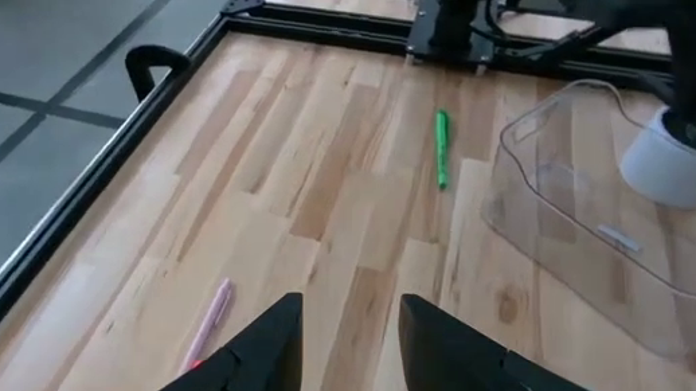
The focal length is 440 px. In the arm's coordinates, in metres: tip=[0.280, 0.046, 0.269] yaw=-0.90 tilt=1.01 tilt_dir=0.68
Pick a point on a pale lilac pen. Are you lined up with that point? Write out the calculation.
Pale lilac pen: at (225, 292)
Spot straight below the gripper: below the image
Offset right in the image ≈ -0.112 m
Offset up in the image ≈ 0.177 m
Image right, in the arm's axes = (cos(yaw), sin(yaw)) = (cos(-0.90), sin(-0.90)) = (0.622, -0.783)
Image up, in the arm's axes = (-sin(yaw), cos(yaw)) = (0.783, 0.622)
Move = offset right × image right + offset up × image up = -0.112 × (0.622, -0.783) + 0.177 × (0.783, 0.622) = (0.069, 0.198) m
Target = tip + move = (0.280, 0.046) + (0.069, 0.198) = (0.349, 0.244) m
Length of the move = √(0.069² + 0.198²) = 0.210 m
Lined up (within 0.02 m)? 0.210 ≥ 0.02, so no
